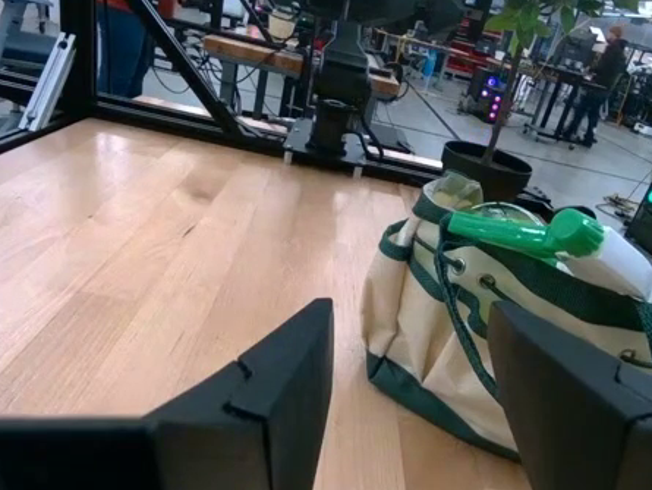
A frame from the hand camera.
The surface at (x=340, y=71) farther than the surface at (x=497, y=354) by? In m, please. No need to be exact. Use a full sentence.
=> The surface at (x=340, y=71) is farther from the camera than the surface at (x=497, y=354) by 0.57 m.
How far does the camera sit from the surface at (x=456, y=458)? In m, please. No need to be exact. Use a full sentence.
=> Measured from the camera, the surface at (x=456, y=458) is 0.28 m away.
How far does the surface at (x=638, y=226) lie from the point of view of this shot? In m, please. No need to be exact. Use a full sentence.
=> From the viewpoint of this photo, the surface at (x=638, y=226) is 3.29 m away.
Between the surface at (x=435, y=195) and the surface at (x=630, y=405), which is nearer the lens? Use a full sentence.
=> Of the surface at (x=630, y=405) and the surface at (x=435, y=195), the shallower in depth is the surface at (x=630, y=405).
